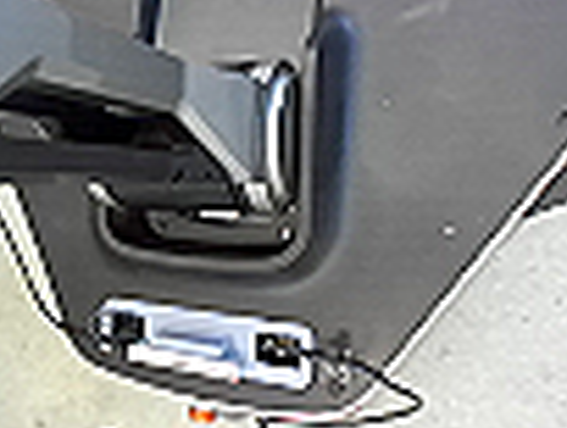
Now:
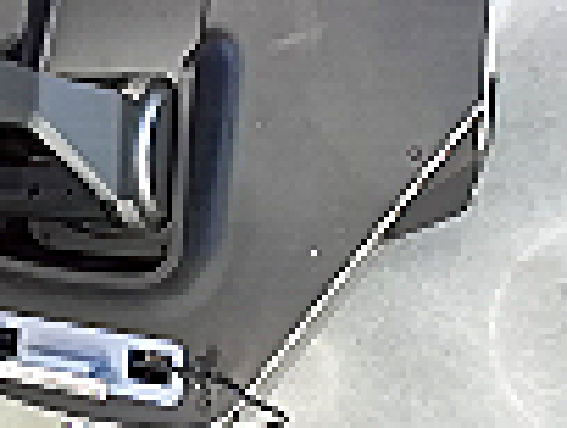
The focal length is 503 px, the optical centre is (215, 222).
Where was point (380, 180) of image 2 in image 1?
[525, 150]
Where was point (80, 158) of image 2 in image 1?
[219, 141]
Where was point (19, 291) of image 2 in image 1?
[145, 279]
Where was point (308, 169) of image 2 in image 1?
[441, 143]
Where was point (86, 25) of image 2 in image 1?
[196, 18]
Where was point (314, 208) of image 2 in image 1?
[449, 184]
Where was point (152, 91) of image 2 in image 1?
[279, 74]
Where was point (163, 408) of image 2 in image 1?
[292, 391]
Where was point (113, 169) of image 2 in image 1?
[247, 152]
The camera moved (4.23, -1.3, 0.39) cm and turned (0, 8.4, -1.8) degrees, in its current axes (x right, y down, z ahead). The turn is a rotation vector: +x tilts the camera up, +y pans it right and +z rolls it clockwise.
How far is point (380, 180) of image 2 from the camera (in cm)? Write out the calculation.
In image 1: (525, 150)
Lens distortion: small
Corrected for the turn = (525, 150) rotated by (0, -8.4, 1.8) degrees = (433, 163)
Disparity in x = 433 - 380 = 53 px
Pixels from centre = 433 - 215 = 218 px
Depth = (focal length · move right - pixels from centre · move ahead) / disparity = (503 · 4.23 - 218 · 0.39) / 53 = (2127.69 - 85.02) / 53 = 2042.67 / 53 = 38.5 cm
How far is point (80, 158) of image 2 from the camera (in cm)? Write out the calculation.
In image 1: (219, 141)
Lens distortion: small
Corrected for the turn = (219, 141) rotated by (0, -8.4, 1.8) degrees = (147, 139)
Disparity in x = 147 - 80 = 67 px
Pixels from centre = 147 - 215 = -68 px
Depth = (focal length · move right - pixels from centre · move ahead) / disparity = (503 · 4.23 - (-68) · 0.39) / 67 = (2127.69 - (-26.52)) / 67 = 2154.21 / 67 = 32.2 cm
